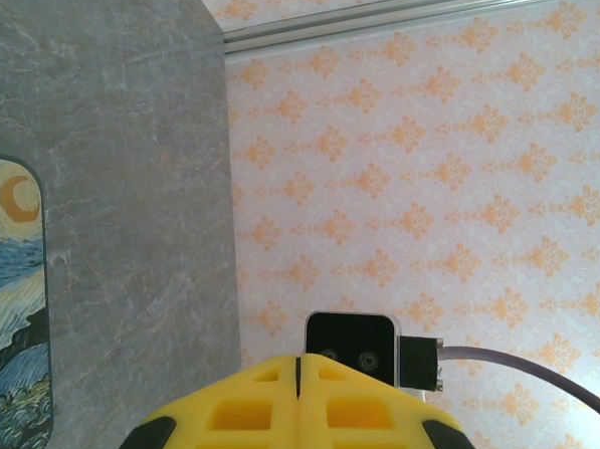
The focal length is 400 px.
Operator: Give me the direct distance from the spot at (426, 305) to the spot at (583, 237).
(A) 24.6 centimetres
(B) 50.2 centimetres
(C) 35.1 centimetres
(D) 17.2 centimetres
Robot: (A)
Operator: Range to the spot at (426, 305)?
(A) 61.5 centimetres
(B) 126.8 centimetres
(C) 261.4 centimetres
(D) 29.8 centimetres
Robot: (A)
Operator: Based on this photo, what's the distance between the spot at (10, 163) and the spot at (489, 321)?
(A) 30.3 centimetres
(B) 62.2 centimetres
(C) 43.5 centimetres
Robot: (B)
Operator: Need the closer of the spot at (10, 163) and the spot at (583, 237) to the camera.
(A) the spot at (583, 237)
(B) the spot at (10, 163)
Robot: (B)
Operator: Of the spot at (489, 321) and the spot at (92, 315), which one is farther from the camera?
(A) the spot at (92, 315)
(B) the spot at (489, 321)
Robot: (B)
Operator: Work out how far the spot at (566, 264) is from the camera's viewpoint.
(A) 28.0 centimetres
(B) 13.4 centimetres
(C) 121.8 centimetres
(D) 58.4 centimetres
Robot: (D)
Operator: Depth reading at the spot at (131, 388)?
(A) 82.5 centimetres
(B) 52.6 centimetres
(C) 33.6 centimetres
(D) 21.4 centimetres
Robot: (C)
